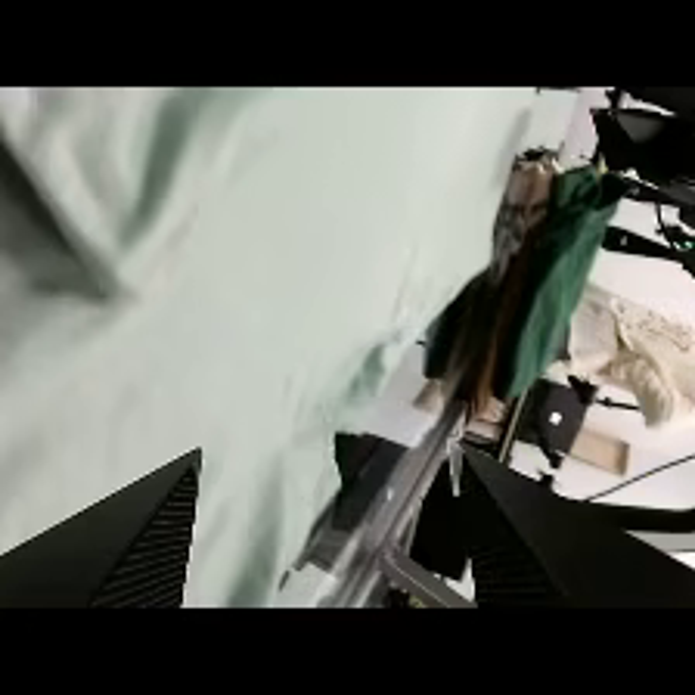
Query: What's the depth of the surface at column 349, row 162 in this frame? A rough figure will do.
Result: 33 cm
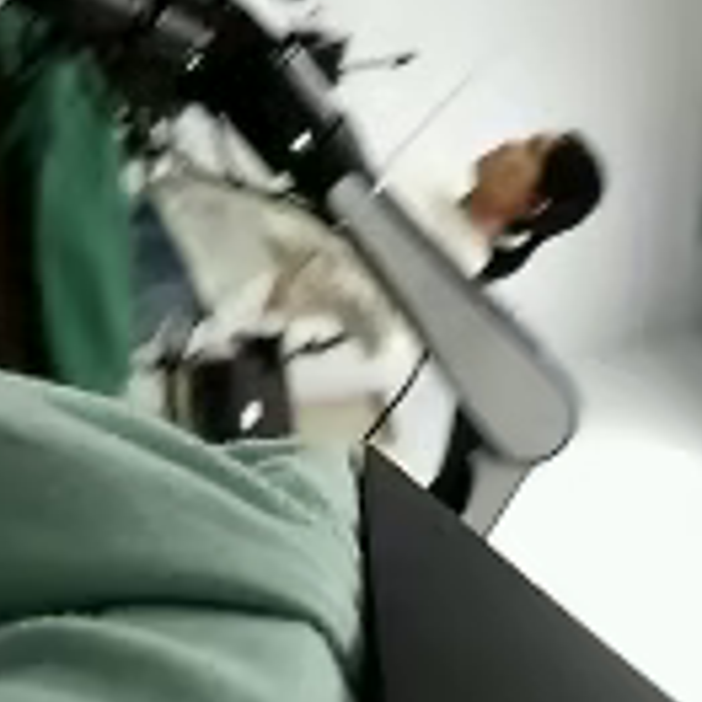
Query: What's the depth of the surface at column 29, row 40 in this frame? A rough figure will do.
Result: 86 cm
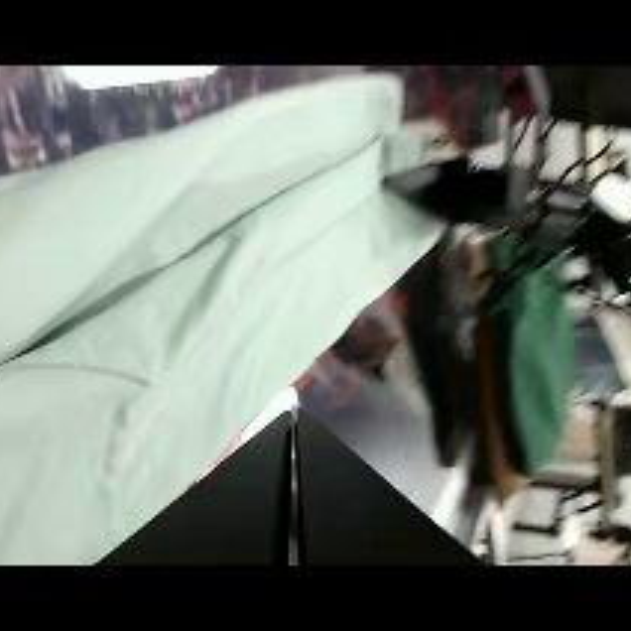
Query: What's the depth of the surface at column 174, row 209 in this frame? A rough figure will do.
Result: 33 cm
